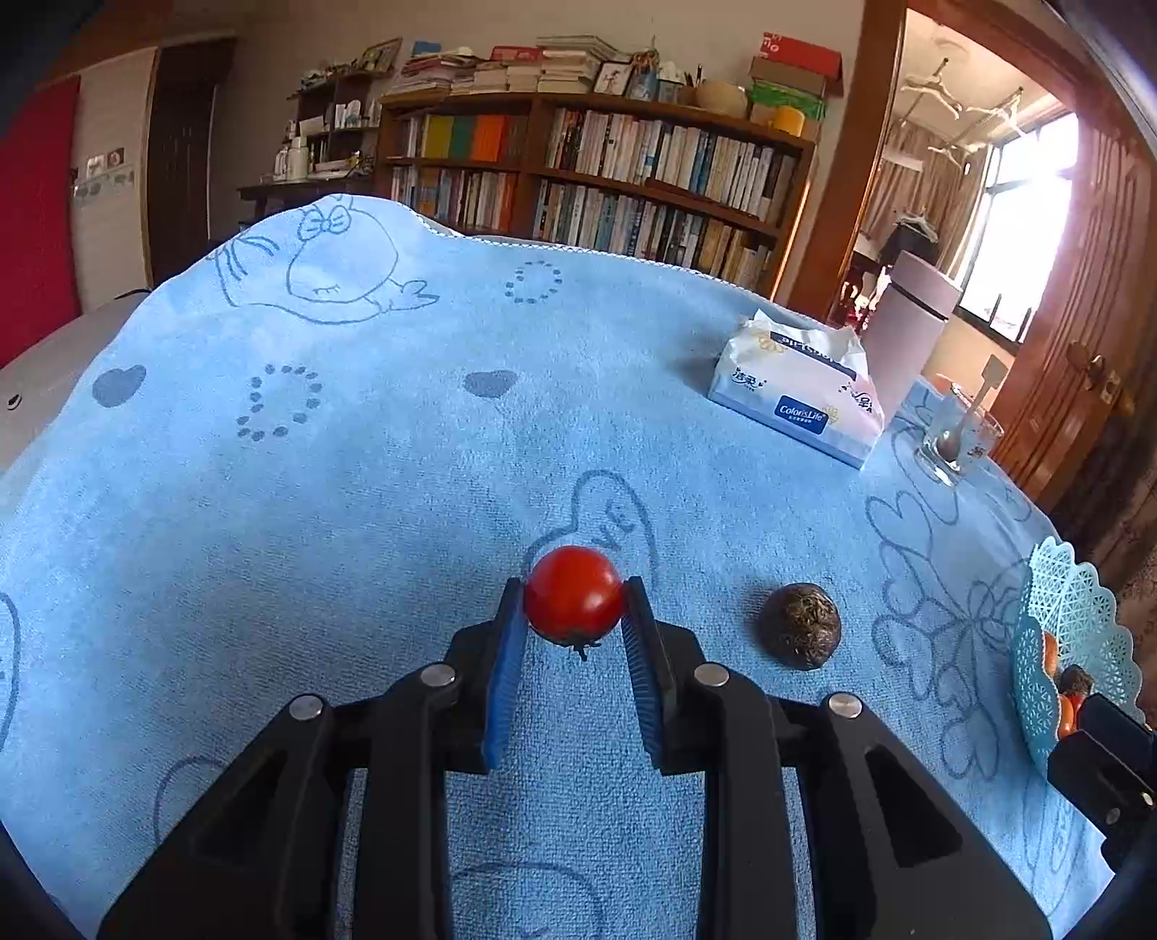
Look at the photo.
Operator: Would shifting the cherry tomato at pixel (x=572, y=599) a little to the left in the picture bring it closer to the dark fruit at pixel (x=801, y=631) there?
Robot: no
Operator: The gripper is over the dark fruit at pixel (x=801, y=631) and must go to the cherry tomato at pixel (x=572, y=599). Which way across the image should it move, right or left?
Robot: left
